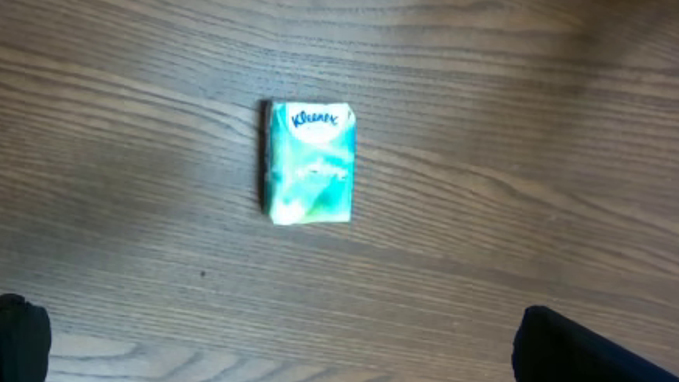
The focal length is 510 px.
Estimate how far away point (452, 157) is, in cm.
36.4
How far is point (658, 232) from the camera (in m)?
0.416
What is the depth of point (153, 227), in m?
0.318
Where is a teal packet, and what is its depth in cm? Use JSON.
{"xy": [309, 128], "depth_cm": 30.7}
